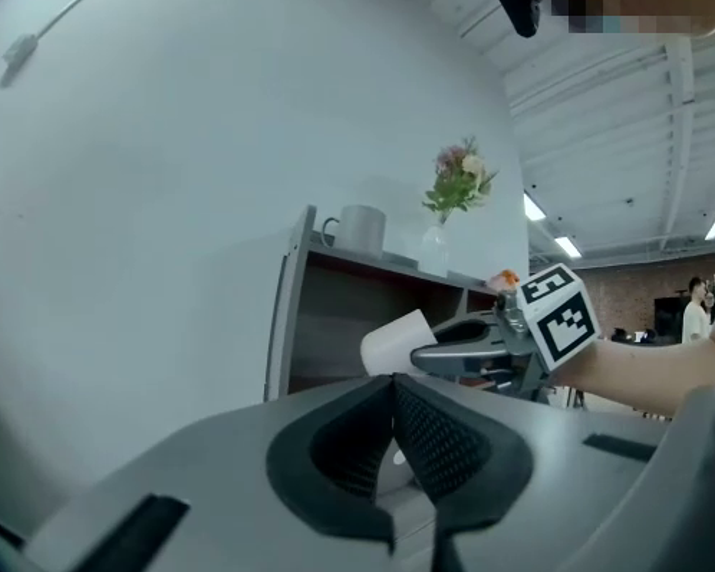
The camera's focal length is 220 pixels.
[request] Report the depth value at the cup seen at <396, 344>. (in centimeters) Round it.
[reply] 25 centimeters
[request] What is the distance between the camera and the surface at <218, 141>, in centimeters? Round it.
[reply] 34 centimeters
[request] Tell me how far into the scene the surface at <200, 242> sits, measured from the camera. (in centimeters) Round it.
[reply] 33 centimeters
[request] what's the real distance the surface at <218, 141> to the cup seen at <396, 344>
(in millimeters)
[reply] 469 millimeters
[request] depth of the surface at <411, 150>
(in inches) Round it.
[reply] 21 inches
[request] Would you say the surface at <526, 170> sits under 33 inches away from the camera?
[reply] Nope
